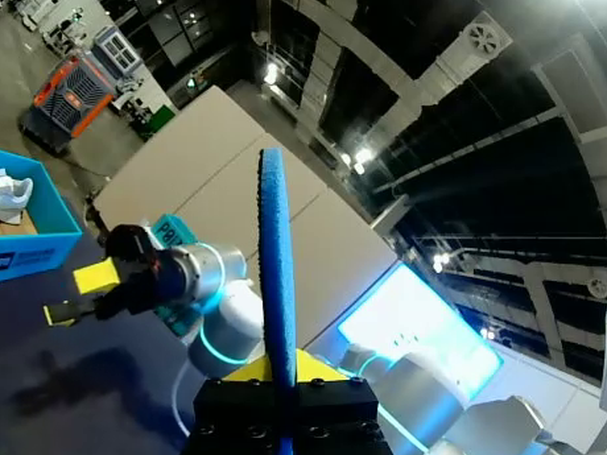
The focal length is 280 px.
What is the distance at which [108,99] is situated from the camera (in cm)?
228.9

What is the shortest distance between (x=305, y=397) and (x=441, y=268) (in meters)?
9.33

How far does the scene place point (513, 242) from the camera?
5117 millimetres

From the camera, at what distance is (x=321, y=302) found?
79.24 inches

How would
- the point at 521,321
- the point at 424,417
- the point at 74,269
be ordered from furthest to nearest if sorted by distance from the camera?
the point at 521,321
the point at 74,269
the point at 424,417

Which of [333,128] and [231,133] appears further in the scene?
[333,128]

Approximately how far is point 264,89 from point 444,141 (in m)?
5.82

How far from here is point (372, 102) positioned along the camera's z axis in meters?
5.87

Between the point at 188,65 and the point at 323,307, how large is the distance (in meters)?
8.12

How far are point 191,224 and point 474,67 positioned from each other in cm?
431.7

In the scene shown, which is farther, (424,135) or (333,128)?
(333,128)

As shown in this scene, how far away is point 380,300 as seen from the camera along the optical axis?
182.3 cm

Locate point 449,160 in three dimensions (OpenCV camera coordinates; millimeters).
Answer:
(3207, -1510, 5432)

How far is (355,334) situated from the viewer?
177.1 cm

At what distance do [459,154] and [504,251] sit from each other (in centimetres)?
273.7

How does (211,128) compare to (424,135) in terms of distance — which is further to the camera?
(424,135)

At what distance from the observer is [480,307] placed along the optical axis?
743.1 cm

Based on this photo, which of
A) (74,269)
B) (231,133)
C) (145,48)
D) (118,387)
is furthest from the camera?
(145,48)

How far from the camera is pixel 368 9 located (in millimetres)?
3884

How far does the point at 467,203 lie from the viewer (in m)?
5.79

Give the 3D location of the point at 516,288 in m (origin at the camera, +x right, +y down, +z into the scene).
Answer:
(5.801, 1.522, 5.806)

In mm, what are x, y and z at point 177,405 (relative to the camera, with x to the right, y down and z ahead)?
(-342, 484, 592)

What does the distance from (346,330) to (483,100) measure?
14.689 feet
